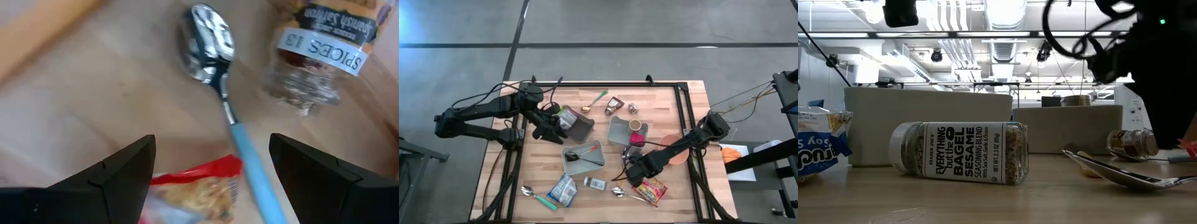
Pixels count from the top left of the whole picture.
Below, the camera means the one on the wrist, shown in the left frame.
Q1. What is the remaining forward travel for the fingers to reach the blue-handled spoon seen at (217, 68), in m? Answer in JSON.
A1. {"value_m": 0.017}

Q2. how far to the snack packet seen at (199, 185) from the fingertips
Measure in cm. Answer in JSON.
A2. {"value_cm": 2.6}

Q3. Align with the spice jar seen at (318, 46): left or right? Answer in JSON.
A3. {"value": "right"}

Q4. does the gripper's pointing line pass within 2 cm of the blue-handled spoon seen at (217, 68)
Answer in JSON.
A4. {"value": false}

